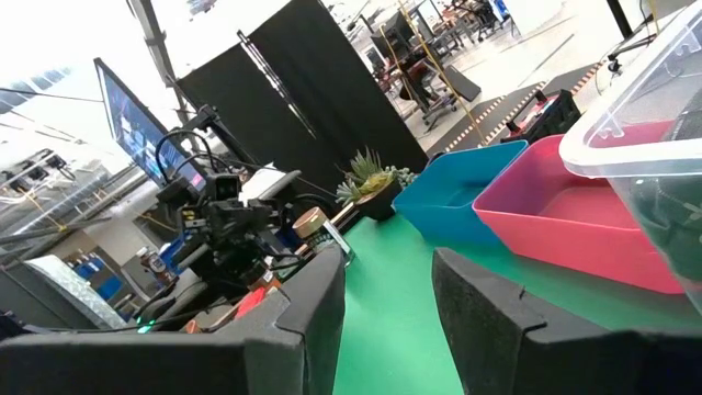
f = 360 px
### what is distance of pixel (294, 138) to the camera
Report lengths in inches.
104.4 inches

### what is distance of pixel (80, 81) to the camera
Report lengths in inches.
142.0 inches

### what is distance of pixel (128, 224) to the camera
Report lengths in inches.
155.2 inches

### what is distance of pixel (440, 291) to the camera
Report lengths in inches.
3.8 inches

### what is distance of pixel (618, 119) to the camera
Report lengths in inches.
7.6 inches

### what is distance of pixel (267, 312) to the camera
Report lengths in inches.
2.5 inches

